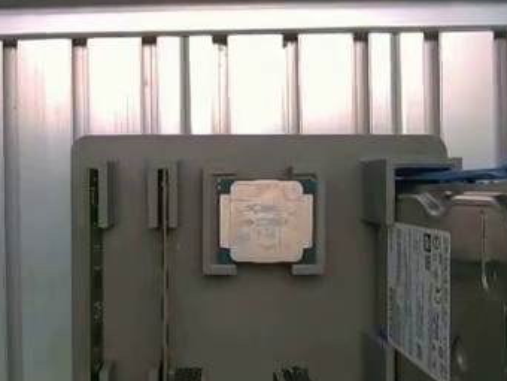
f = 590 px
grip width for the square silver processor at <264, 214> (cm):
4.9
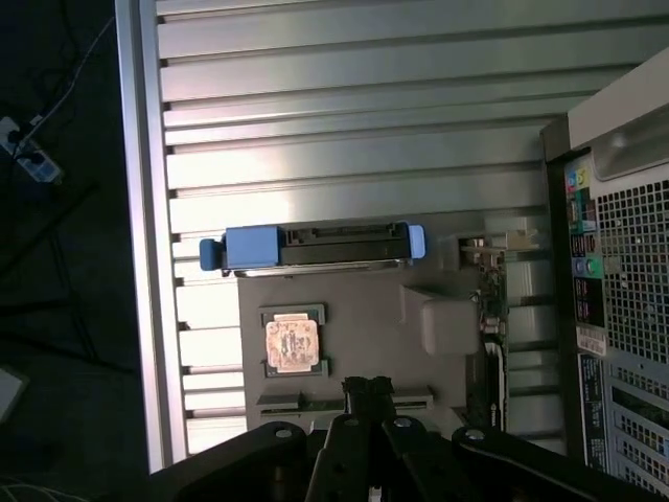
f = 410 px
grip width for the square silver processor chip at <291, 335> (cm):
4.3
